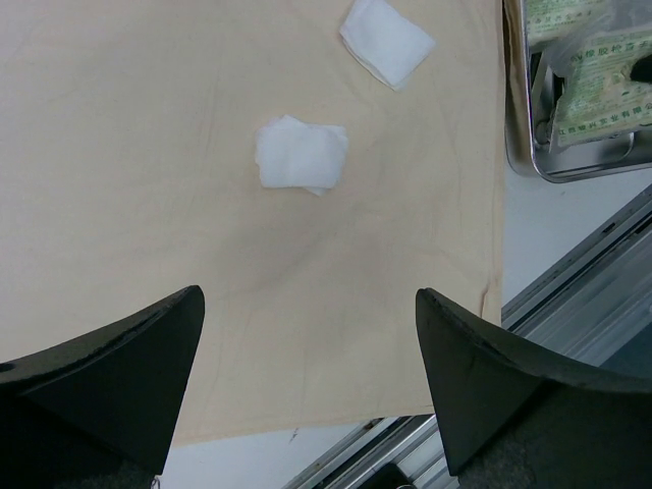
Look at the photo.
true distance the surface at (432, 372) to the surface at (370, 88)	28.7cm
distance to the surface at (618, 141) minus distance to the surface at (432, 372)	26.7cm
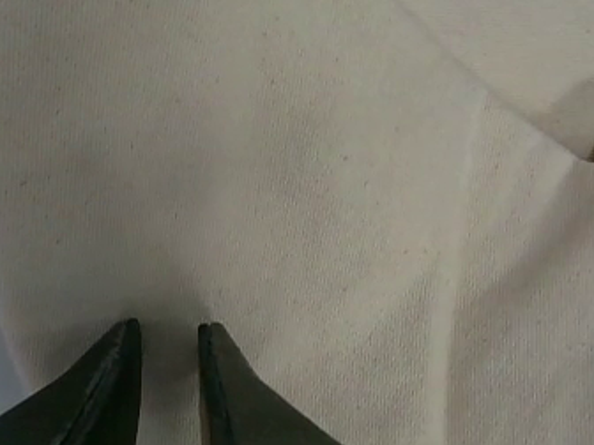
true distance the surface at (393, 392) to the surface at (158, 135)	8.0cm
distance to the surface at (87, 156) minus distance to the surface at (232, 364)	2.1cm
